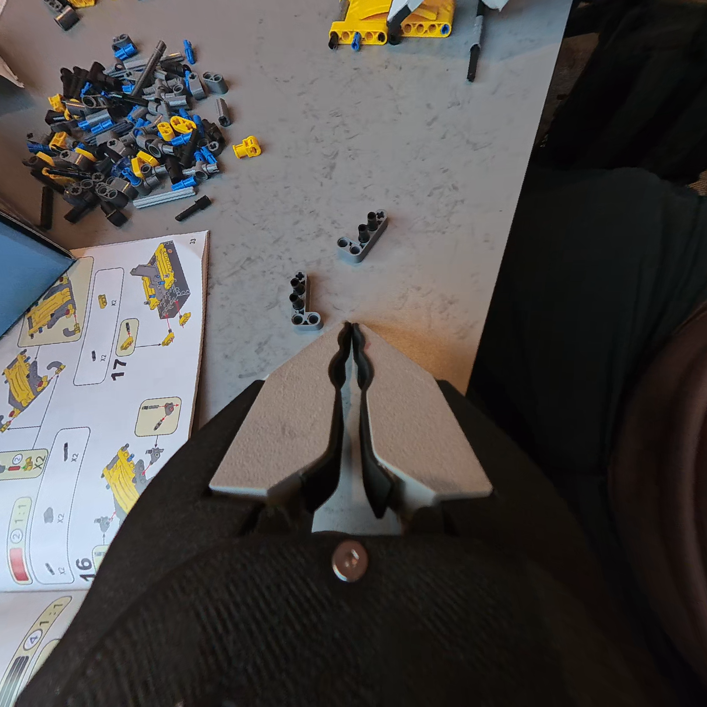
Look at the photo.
### I'm trying to tell which is farther from the camera, point (308, 350) or point (80, 292).
point (80, 292)

### I'm trying to tell which is farther from the camera, point (51, 375) or point (53, 206).
point (53, 206)

### I'm trying to tell which is farther from the camera, point (118, 479) or point (239, 176).
point (239, 176)

### Please report the distance between the lens and point (140, 295).
171 mm

